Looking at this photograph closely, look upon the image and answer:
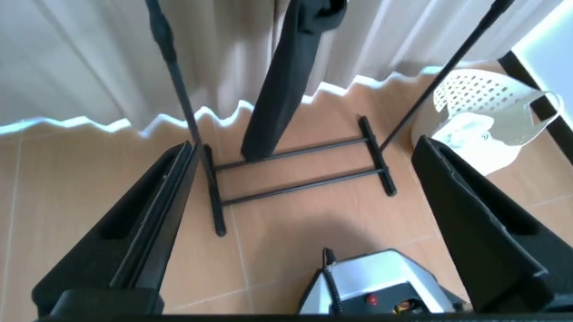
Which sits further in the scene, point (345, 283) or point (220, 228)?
point (220, 228)

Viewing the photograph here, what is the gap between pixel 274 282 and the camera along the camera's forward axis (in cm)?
110.1

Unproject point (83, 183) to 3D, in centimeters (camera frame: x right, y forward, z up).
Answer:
(-83.4, 119.7, -9.3)

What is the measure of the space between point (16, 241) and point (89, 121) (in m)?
0.54

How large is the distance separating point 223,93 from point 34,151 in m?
0.85

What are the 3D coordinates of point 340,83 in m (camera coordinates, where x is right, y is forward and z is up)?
(0.254, 1.383, 0.361)

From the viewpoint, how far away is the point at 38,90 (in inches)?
40.98

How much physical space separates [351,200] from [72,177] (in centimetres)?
117.4

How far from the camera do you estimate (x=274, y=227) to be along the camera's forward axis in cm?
119.0

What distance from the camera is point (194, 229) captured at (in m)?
1.15

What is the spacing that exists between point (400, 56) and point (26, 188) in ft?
5.50

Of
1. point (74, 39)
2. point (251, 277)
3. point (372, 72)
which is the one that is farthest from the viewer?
point (372, 72)

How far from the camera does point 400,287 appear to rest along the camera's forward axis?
0.91m

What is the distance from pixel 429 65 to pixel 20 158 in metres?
1.91

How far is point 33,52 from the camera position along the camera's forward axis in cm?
89.3

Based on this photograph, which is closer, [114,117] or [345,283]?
[345,283]

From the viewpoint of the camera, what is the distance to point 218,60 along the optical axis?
3.526 feet

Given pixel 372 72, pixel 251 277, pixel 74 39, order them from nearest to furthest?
pixel 74 39
pixel 251 277
pixel 372 72

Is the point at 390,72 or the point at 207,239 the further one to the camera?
the point at 390,72

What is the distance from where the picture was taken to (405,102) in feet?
4.96

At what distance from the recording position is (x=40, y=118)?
1182 mm

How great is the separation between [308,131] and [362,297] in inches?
29.58

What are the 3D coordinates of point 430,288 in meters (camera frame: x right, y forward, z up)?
(0.452, 0.921, -0.401)
